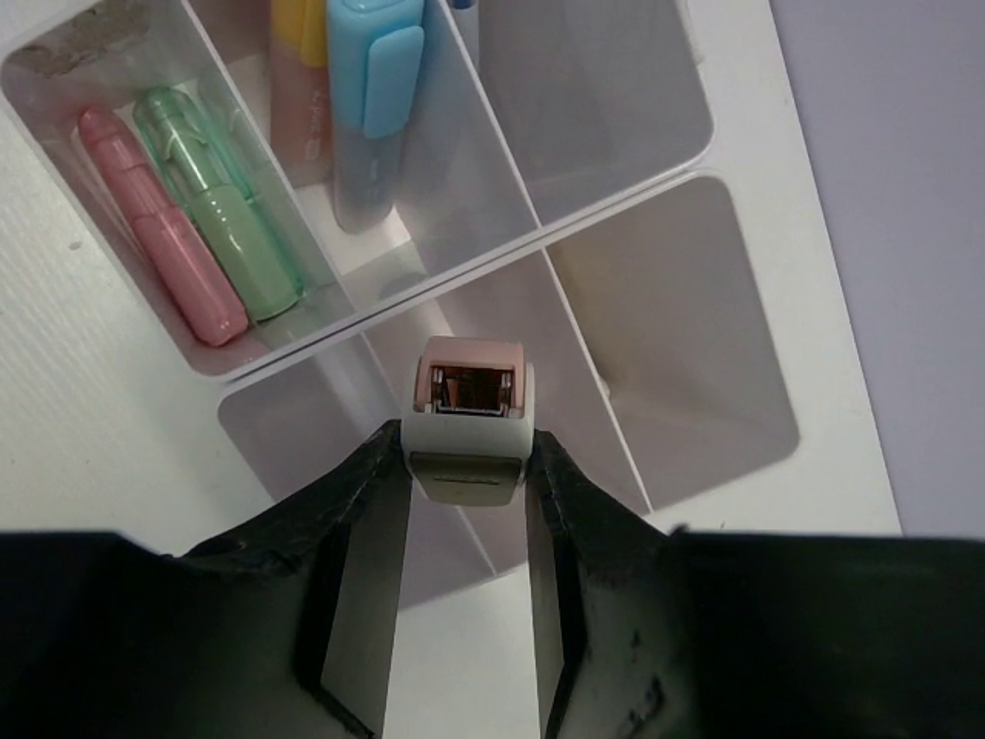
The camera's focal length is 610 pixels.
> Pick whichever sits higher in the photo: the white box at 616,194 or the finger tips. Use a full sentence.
The white box at 616,194 is higher in the photo.
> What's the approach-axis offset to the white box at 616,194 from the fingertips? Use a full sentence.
Looking down the gripper's axis, the fingertips are behind the white box at 616,194 by 5.5 cm.
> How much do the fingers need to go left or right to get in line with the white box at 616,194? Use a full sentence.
I need to move sideways to line up with the white box at 616,194, and the move is 3.8 cm right.
